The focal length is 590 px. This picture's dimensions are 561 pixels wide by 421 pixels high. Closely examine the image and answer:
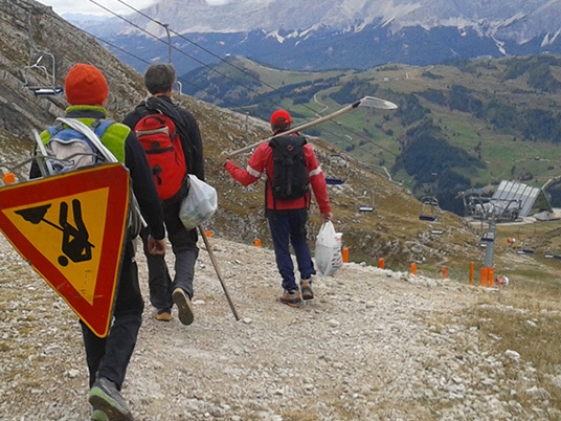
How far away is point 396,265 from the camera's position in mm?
62175

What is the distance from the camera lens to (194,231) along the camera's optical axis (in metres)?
8.00

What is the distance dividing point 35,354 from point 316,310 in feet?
16.0

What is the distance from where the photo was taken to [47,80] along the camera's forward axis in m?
49.8

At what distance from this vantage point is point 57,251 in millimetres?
4768

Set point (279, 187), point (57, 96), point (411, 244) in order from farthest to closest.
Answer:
point (411, 244), point (57, 96), point (279, 187)

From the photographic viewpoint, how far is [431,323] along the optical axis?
32.0 feet

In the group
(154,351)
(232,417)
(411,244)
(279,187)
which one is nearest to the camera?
(232,417)

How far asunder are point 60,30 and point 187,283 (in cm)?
5760

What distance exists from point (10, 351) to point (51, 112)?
144 ft

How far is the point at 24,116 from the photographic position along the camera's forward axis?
45.8 metres

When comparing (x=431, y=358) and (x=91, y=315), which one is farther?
(x=431, y=358)

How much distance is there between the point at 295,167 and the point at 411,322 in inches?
127

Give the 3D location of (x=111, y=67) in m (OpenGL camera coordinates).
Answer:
(-18.58, 15.73, -64.62)

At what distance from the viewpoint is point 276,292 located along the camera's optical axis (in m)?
11.1

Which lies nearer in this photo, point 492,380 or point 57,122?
point 57,122

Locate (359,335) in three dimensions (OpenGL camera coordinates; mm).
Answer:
(1211, -1909, -9080)

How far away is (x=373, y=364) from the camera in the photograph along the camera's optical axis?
7.99m

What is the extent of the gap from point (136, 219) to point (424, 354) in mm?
4976

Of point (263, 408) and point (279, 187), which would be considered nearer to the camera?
point (263, 408)

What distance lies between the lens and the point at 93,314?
192 inches

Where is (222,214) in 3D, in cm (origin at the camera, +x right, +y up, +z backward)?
(-545, -32, -5557)

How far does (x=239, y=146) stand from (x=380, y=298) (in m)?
60.0
